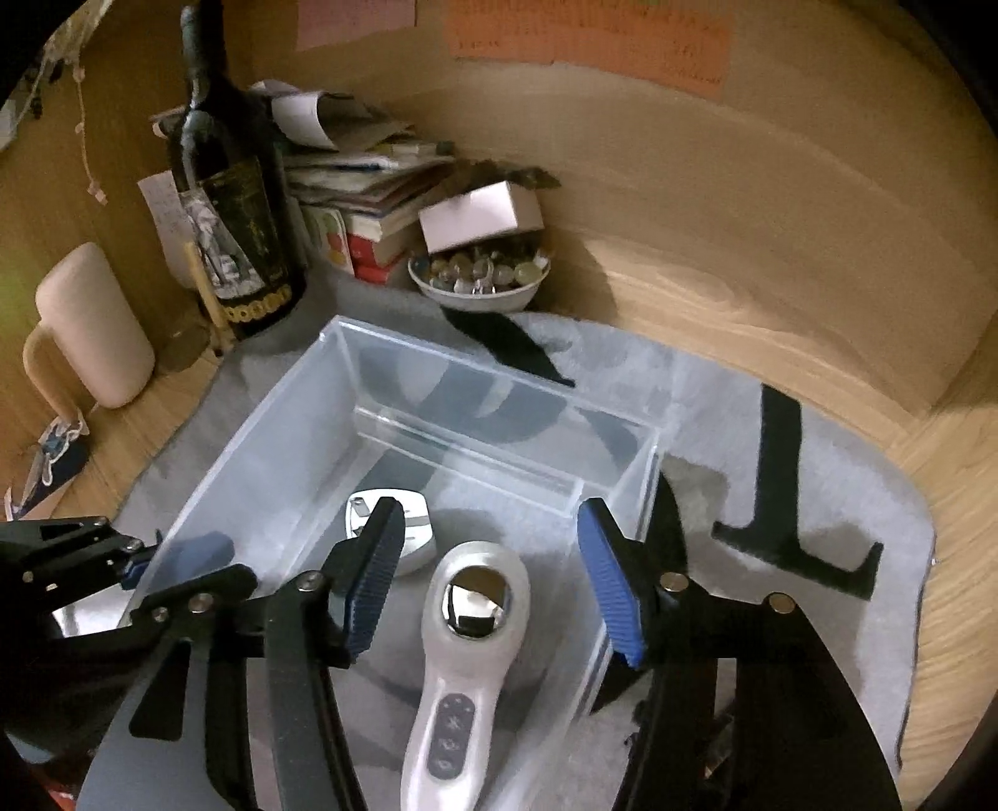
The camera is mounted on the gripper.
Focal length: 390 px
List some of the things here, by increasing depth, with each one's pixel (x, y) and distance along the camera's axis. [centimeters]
white handheld beauty device: [476, 609]; 13.2 cm
small white plastic case: [419, 549]; 15.3 cm
dark glass wine bottle: [231, 186]; 15.9 cm
clear plastic box: [496, 452]; 20.0 cm
small white box: [503, 208]; 22.3 cm
white bowl: [516, 299]; 25.9 cm

